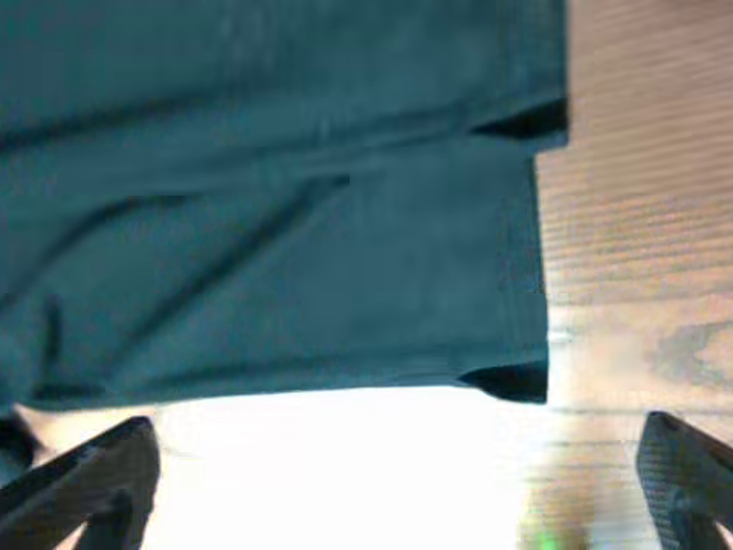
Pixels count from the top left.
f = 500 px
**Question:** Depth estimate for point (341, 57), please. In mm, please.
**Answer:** 233 millimeters

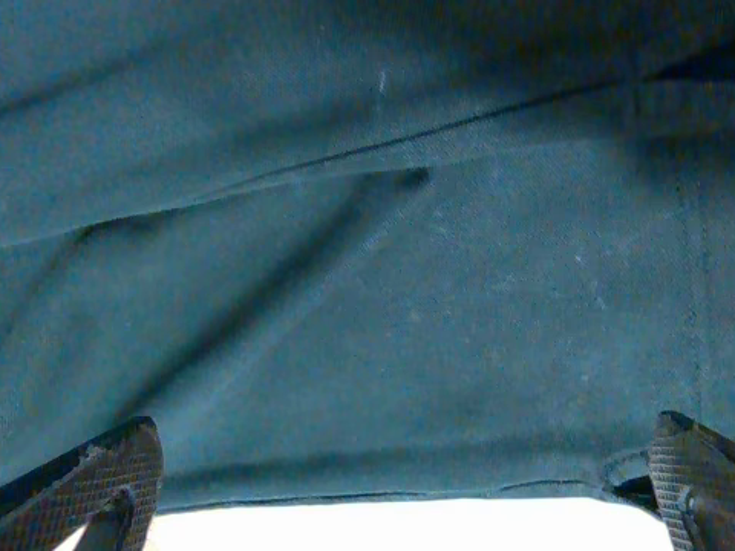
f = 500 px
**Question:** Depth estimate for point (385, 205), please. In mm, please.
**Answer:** 156 millimeters

